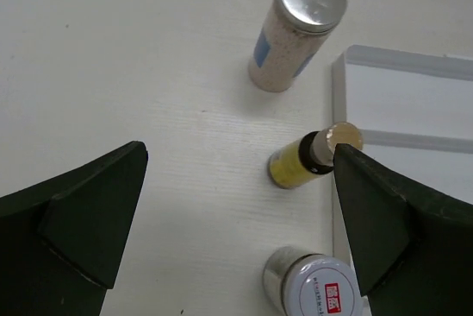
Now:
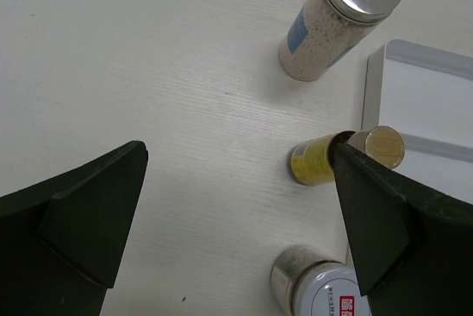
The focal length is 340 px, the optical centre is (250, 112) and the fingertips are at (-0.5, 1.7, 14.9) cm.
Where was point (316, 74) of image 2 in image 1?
[285, 84]
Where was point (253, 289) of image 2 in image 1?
[248, 294]
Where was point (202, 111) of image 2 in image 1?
[182, 130]
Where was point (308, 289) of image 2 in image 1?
[295, 282]
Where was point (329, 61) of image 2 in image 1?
[294, 71]
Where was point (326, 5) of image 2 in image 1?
[281, 21]
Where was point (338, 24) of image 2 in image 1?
[294, 37]
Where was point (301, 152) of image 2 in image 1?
[278, 157]
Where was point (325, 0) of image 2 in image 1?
[279, 17]
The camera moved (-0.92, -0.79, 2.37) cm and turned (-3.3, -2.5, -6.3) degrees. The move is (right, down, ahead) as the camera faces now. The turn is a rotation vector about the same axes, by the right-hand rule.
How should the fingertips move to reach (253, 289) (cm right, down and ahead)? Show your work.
Same point in image 1: (248, 294)
Lens distortion: small
Without the rotation = (248, 294) rotated by (3.3, 2.5, 6.3) degrees = (244, 269)
Disparity in y = 269 - 289 = -20 px
Pixels from centre = 269 - 112 = 157 px
Depth = (focal length · move down - pixels from centre · move ahead) / disparity = (340 · (-0.79) - 157 · 2.37) / (-20) = (-268.6 - 372.09) / (-20) = -640.69 / (-20) = 32.0 cm
Right of the camera ≈ 0.3 cm
Down from the camera ≈ 16.9 cm
Offset = (right, down, depth) - fingertips = (0.3, 16.9, 32.0) - (-0.5, 1.7, 14.9) = (0.8, 15.2, 17.1) cm
Between the fingers? no
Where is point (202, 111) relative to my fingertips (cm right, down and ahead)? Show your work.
Same point in image 1: (182, 130)
Lens distortion: small
Without the rotation = (182, 130) rotated by (3.3, 2.5, 6.3) degrees = (197, 104)
Disparity in y = 104 - 111 = -7 px, too small to triangulate
Depth by eye ≈ 34.7 cm
Right of the camera = (x - centre x) · depth / focal length = (202 - 250) · 34.7 / 340 = -4.9 cm
Down from the camera = (y - centre y) · depth / focal length = (111 - 112) · 34.7 / 340 = -0.1 cm
Offset = (right, down, depth) - fingertips = (-4.9, -0.1, 34.7) - (-0.5, 1.7, 14.9) = (-4.4, -1.8, 19.8) cm
Between the fingers? no
